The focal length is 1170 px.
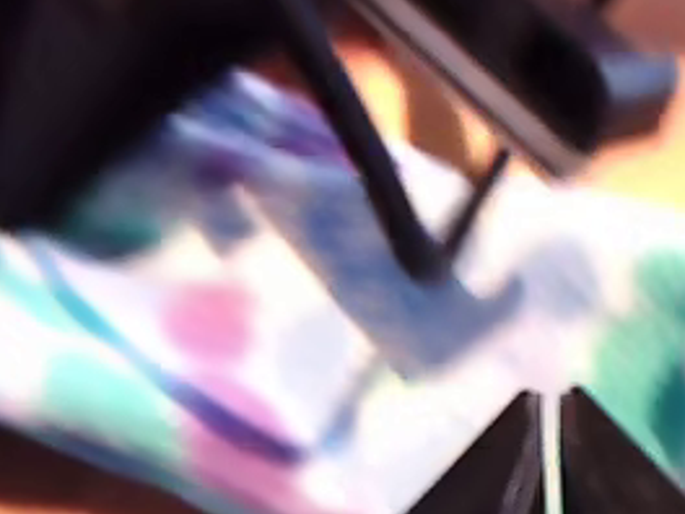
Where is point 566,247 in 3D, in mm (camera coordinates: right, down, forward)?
(43, -2, 224)

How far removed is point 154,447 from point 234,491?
15mm

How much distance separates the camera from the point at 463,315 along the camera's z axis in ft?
0.720

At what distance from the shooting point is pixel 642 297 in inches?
8.67

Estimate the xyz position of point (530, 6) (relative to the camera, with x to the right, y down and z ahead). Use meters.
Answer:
(0.021, -0.028, 0.129)

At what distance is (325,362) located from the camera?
0.212 meters

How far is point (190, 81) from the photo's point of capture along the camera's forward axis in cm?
19.9

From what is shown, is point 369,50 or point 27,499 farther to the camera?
point 369,50

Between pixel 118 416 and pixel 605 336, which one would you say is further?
pixel 605 336

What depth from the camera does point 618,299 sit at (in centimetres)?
22.1

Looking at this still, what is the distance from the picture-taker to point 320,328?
8.46 inches

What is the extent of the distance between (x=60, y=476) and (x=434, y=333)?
0.223 feet

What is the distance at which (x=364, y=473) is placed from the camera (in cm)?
20.4

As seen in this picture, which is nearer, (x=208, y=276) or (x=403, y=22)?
(x=403, y=22)

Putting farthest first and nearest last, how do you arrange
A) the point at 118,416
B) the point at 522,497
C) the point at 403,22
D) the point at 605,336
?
the point at 605,336, the point at 118,416, the point at 403,22, the point at 522,497

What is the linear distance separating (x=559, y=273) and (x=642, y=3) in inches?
2.53

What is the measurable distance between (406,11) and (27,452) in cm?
11.4

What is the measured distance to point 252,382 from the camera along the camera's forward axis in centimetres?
20.4

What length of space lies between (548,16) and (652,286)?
4.14 inches

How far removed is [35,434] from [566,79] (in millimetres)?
119

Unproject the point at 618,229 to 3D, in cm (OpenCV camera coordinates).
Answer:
(5.4, -0.5, 22.5)

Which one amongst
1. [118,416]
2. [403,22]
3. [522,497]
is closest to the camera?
[522,497]

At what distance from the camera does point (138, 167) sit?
0.219 meters
